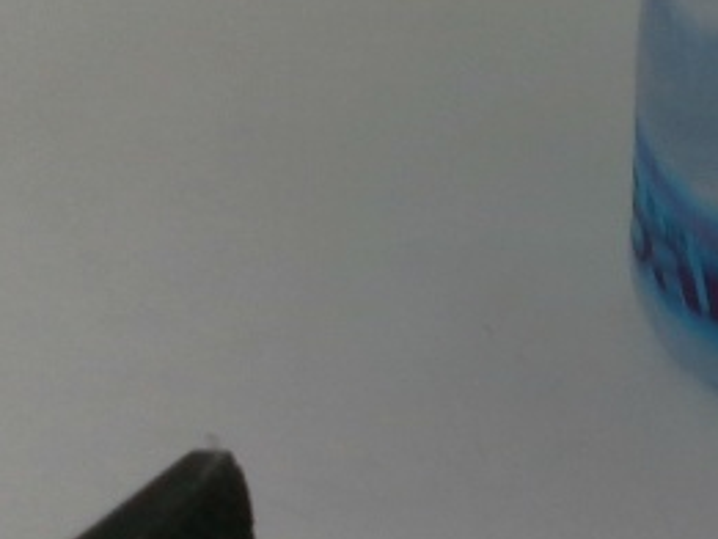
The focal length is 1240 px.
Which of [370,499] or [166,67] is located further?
[166,67]

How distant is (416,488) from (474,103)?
0.104 metres

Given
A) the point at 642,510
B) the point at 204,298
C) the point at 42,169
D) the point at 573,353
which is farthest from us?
the point at 42,169

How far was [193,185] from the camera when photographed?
0.293 meters

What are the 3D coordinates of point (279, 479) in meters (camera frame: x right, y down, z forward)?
(-0.015, 0.040, 0.242)

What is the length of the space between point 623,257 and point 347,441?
0.236 ft

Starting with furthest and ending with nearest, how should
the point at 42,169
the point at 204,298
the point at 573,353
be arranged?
the point at 42,169 > the point at 204,298 > the point at 573,353

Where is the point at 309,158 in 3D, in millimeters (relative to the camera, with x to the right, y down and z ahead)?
(-11, -26, 294)

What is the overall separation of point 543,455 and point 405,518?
29 mm

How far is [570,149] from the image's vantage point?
0.940ft

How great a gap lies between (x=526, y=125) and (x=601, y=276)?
48 mm

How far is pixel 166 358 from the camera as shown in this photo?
26.3 centimetres

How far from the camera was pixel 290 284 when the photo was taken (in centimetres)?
27.1

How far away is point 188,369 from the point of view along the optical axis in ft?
0.856

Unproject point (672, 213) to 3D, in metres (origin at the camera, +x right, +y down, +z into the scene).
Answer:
(0.054, -0.010, 0.212)

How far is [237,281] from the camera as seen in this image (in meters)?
0.273

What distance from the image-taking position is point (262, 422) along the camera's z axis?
0.250 meters

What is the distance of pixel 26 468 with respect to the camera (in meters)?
0.251

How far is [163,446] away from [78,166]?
0.082 metres

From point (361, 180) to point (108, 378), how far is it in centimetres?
7.0

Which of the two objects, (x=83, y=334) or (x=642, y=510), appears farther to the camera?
(x=83, y=334)

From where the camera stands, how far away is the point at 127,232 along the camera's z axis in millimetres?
286

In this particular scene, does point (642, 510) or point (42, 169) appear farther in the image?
point (42, 169)
